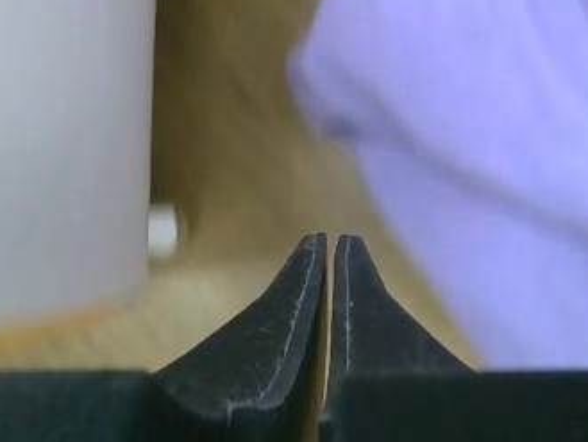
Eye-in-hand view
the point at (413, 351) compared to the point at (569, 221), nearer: point at (413, 351)
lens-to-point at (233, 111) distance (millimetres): 289
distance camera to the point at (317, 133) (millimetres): 278
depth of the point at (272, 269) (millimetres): 286
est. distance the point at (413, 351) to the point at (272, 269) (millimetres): 201
